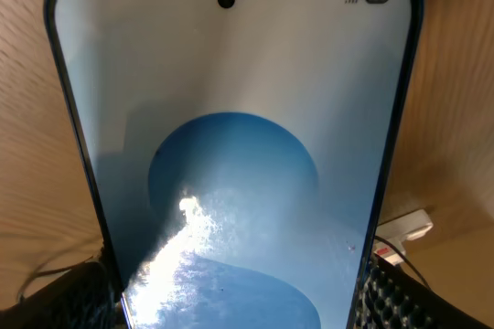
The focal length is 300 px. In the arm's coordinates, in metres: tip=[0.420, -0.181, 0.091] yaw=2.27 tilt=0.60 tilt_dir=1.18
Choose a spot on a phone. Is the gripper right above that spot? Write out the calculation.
Phone: pixel (234, 96)
Spot straight below the gripper: (237, 270)
Error right in the picture ≈ 0.007 m
Error up in the picture ≈ 0.050 m
Picture right, in the arm's axes = (cos(yaw), sin(yaw)) = (cos(2.27), sin(2.27)) = (-0.644, 0.765)
Picture up, in the arm's axes = (-sin(yaw), cos(yaw)) = (-0.765, -0.644)
Move = error right * picture right + error up * picture up = 0.007 * (-0.644, 0.765) + 0.050 * (-0.765, -0.644) = (-0.043, -0.027) m
Goal = tip + move = (0.420, -0.181) + (-0.043, -0.027) = (0.377, -0.208) m
Length of the move = sqrt((-0.043)^2 + (-0.027)^2) = 0.051 m
Lined up (within 0.02 m)? 0.051 >= 0.02, so no
